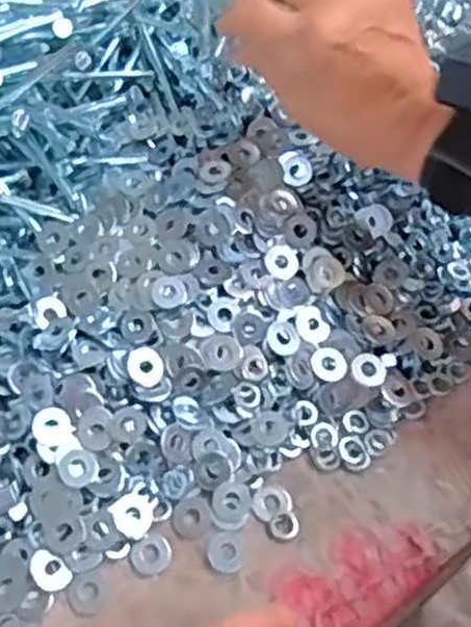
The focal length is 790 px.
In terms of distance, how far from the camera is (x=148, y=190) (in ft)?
1.500

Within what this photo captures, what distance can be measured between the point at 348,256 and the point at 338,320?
0.041 meters

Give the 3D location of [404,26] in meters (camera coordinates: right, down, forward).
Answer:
(0.086, -0.145, 0.388)

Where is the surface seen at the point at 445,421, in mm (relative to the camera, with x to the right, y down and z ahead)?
(108, 54, 422)

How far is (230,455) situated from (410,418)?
96 millimetres

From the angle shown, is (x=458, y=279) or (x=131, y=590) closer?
(x=131, y=590)

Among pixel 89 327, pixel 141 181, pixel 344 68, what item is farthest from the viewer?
pixel 141 181

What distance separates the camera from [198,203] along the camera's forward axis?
44.5cm

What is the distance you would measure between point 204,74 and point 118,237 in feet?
0.416

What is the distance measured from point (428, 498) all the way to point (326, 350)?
87 millimetres

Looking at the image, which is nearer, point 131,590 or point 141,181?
point 131,590

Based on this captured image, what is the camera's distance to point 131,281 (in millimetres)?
426

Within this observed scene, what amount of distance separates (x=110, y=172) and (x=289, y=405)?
0.576 ft

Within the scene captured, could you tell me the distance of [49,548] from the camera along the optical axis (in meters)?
0.382

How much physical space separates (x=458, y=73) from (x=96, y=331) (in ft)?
0.723

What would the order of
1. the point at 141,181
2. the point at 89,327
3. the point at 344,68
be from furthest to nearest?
the point at 141,181 → the point at 89,327 → the point at 344,68

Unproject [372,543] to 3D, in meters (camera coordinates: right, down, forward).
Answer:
(0.063, 0.105, 0.384)

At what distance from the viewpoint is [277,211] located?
449 millimetres

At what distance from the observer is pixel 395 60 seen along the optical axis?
0.386 metres

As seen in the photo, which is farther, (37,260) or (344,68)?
(37,260)

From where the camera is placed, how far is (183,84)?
495mm

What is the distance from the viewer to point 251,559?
0.385 metres

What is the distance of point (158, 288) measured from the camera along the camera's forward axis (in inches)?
16.53
